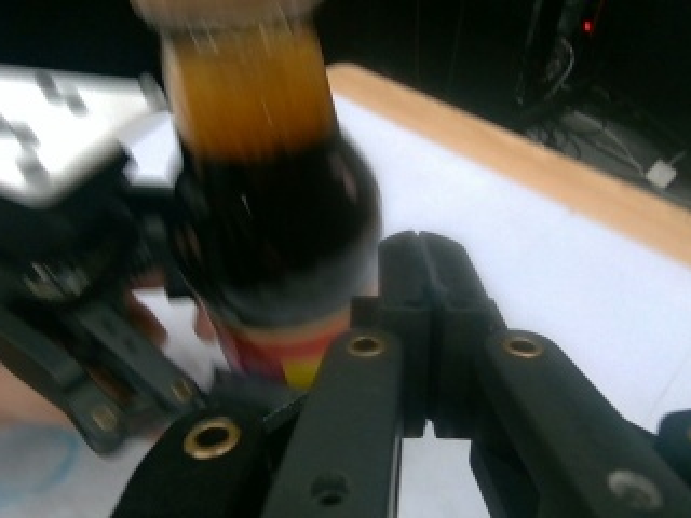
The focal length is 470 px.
**checking depth order, point column 586, row 294 or point column 394, row 393 nearer the camera?**
point column 394, row 393

**Identify whichever of point column 247, row 124 and point column 547, row 175 lies farther from the camera.**
point column 547, row 175

**Distance of point column 234, row 244 from the lens (cm)? Leave out the unit.**
12.4

**Which sits closer to the camera, point column 687, row 201 or point column 363, row 393, in this frame?**
point column 363, row 393

**Point column 363, row 393 and point column 547, row 175: distance (cm)? Leave out the unit.**
43.5

**Checking: how far is point column 586, row 294 from point column 247, row 124 (cm)? Leave out the unit.**
28.0

